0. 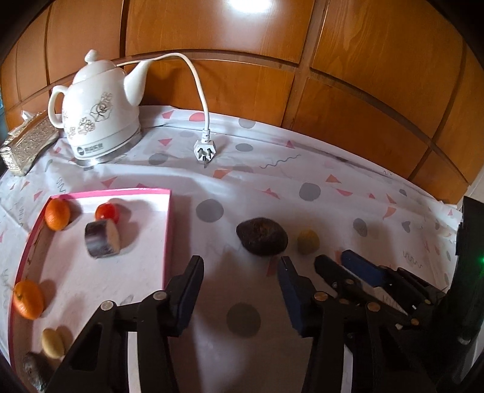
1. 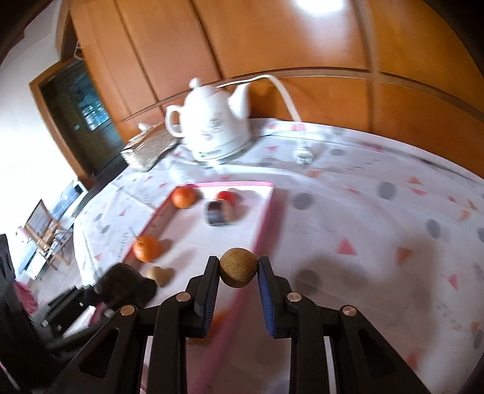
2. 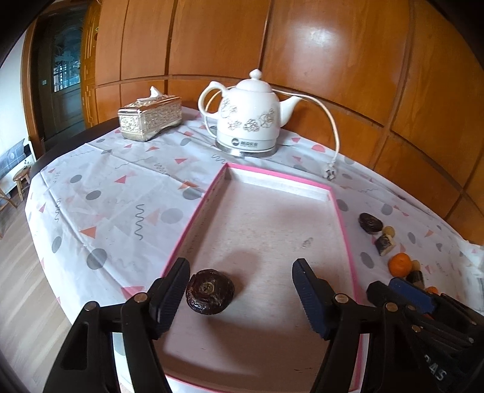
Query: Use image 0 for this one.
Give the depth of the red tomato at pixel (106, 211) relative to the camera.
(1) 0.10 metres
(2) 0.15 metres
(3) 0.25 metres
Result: (2) 0.15 metres
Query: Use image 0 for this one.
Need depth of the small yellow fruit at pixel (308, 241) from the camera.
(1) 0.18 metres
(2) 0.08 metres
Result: (1) 0.18 metres
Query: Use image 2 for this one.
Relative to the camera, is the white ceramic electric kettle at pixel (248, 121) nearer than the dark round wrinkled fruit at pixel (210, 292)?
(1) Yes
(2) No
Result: (2) No
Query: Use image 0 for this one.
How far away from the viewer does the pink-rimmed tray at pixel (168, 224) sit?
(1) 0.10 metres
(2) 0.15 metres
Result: (2) 0.15 metres
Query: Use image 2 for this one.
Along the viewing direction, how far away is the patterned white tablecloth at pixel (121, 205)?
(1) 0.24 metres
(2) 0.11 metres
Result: (1) 0.24 metres
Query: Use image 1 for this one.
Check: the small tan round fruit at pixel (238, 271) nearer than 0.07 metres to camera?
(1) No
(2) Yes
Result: (1) No
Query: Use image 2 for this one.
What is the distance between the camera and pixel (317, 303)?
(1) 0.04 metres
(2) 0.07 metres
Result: (2) 0.07 metres
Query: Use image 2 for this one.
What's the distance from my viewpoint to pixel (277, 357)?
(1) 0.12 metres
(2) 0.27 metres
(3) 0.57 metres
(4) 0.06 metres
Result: (1) 0.12 metres
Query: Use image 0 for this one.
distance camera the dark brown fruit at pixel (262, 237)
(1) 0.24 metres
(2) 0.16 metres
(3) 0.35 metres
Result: (2) 0.16 metres
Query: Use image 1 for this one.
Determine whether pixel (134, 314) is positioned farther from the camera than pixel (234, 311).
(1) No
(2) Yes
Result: (1) No
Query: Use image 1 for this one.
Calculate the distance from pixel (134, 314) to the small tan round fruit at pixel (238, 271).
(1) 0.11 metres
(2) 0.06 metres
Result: (2) 0.06 metres
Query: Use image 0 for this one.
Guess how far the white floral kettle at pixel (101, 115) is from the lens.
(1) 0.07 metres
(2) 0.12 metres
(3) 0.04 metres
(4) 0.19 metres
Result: (4) 0.19 metres
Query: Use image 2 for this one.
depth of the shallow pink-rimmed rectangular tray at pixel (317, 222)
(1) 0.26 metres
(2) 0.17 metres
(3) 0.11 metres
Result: (1) 0.26 metres
